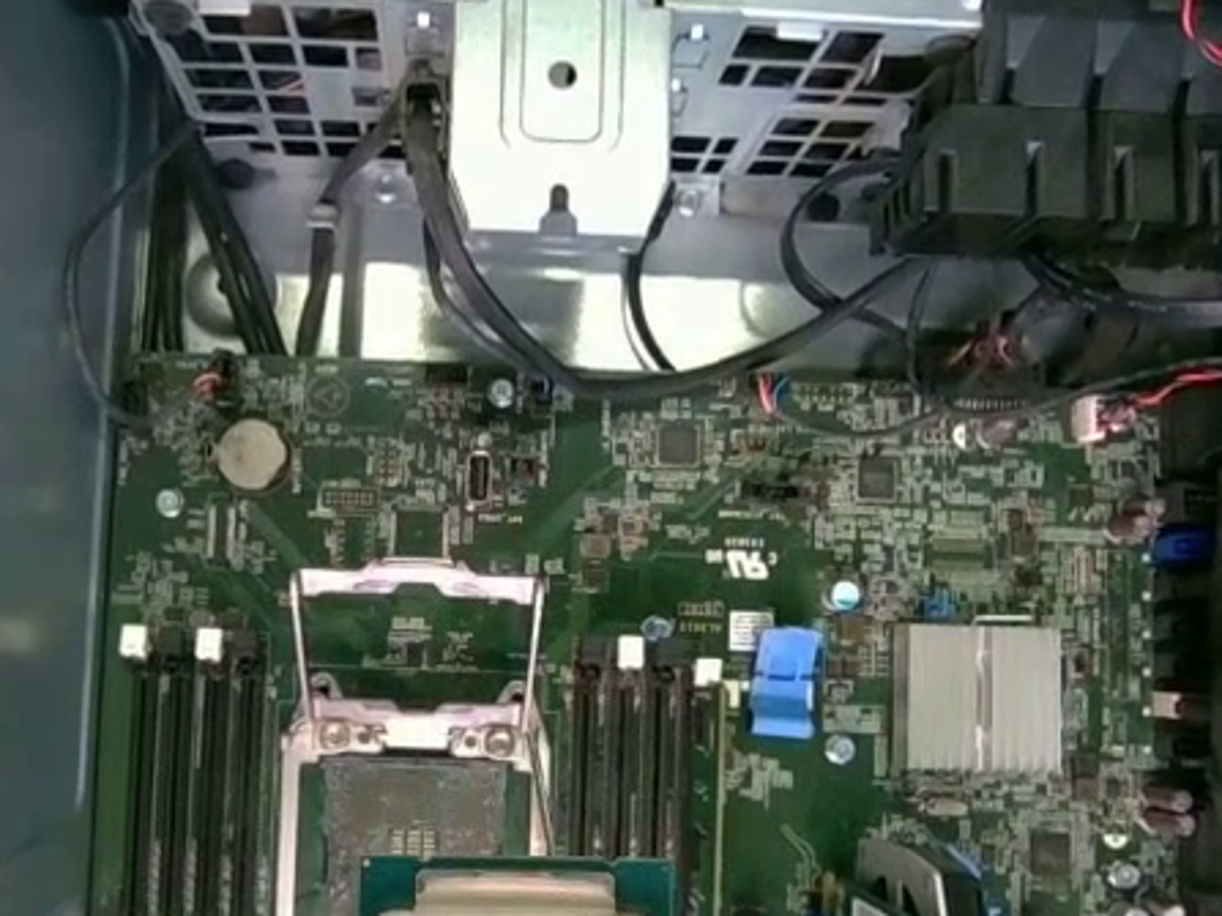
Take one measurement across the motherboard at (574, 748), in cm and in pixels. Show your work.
Real size ≈ 29.7 cm
Endpoints: (100, 724), (1141, 777)
Size in the image = √((1141 - 100)² + (777 - 724)²) = 1042 px
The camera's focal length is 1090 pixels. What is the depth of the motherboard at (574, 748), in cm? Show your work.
Depth = focal length · real size / size in the image = 1090 · 29.7 / 1042 = 31.1 cm
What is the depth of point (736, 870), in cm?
30.6
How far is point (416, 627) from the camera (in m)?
0.311
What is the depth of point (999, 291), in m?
0.320
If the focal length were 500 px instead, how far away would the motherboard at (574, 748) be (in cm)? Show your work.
Depth = focal length · real size / size in the image = 500 · 29.7 / 1042 = 14.3 cm
